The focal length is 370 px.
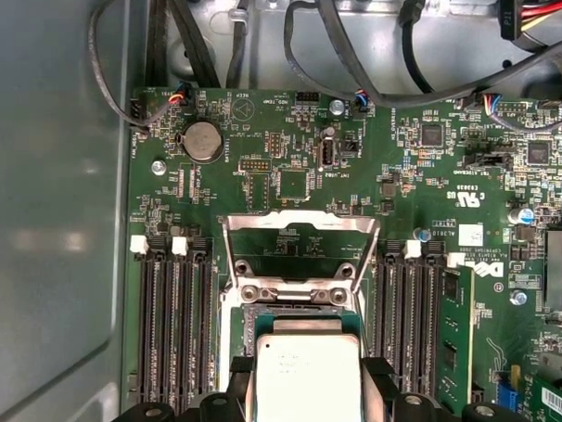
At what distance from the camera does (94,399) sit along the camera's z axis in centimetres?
17.1

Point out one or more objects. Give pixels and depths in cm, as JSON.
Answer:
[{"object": "raised cpu cover", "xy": [294, 268], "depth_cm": 19.6}]

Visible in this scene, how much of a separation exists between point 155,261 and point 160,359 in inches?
2.09

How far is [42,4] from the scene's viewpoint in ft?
0.418

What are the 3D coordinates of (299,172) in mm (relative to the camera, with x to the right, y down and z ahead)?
(10, -20, 197)

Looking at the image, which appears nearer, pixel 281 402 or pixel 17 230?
pixel 17 230

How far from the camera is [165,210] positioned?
19.7cm

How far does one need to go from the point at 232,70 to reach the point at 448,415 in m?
0.192

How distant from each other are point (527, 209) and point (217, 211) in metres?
0.161

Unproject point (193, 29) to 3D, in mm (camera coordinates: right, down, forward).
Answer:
(-49, -103, 207)

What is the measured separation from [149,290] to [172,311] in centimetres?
1.6

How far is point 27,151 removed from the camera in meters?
0.122

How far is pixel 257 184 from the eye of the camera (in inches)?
7.75

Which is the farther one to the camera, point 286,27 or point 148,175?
point 148,175

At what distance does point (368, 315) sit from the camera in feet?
0.634

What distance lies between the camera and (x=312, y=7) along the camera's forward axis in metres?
0.174

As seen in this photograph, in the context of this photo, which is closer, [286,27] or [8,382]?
[8,382]

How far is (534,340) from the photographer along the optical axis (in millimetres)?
194
